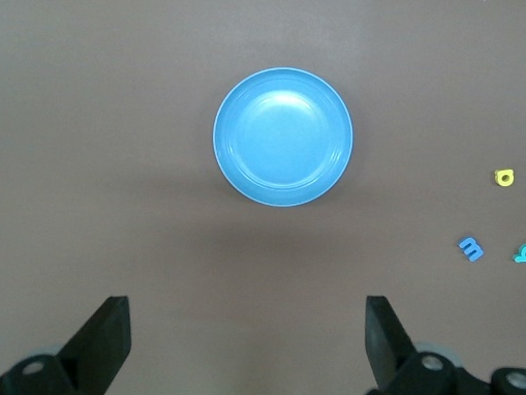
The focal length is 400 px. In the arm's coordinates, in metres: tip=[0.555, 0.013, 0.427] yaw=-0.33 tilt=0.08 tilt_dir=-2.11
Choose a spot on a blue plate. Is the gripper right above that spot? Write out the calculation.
Blue plate: at (283, 130)
Spot straight below the gripper: (271, 148)
Gap right in the image ≈ 0.017 m
Gap up in the image ≈ 0.025 m
Image right, in the arm's axes = (cos(yaw), sin(yaw)) = (cos(-0.33), sin(-0.33)) = (0.946, -0.324)
Image up, in the arm's axes = (-sin(yaw), cos(yaw)) = (0.324, 0.946)
Move = gap right × image right + gap up × image up = 0.017 × (0.946, -0.324) + 0.025 × (0.324, 0.946) = (0.024, 0.018) m
New position = tip + move = (0.555, 0.013) + (0.024, 0.018) = (0.579, 0.031) m
Length of the move = √(0.024² + 0.018²) = 0.030 m
Lined up (within 0.02 m)? 0.030 ≥ 0.02, so no
